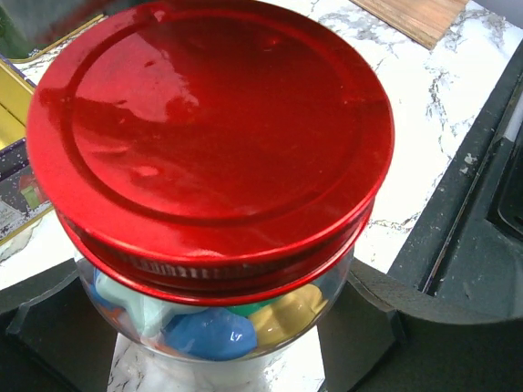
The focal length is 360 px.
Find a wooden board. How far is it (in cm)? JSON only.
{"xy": [418, 3], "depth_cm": 39.5}
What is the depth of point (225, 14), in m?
0.074
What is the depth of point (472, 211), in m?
0.257
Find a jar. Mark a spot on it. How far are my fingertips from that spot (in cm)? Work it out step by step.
Where the fingertips would meet: at (218, 239), depth ≈ 14.9 cm
Jar: at (210, 134), depth ≈ 5.8 cm
Ahead = object depth - fingertip depth = 5.8 - 14.9 = -9.1 cm
Right of the fingertips ≈ 0.3 cm
Down from the fingertips ≈ -2.8 cm
Distance = √(ahead² + right² + down²) = √((-9.1)² + 0.3² + (-2.8)²) = 9.5 cm
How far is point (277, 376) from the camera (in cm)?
16.4
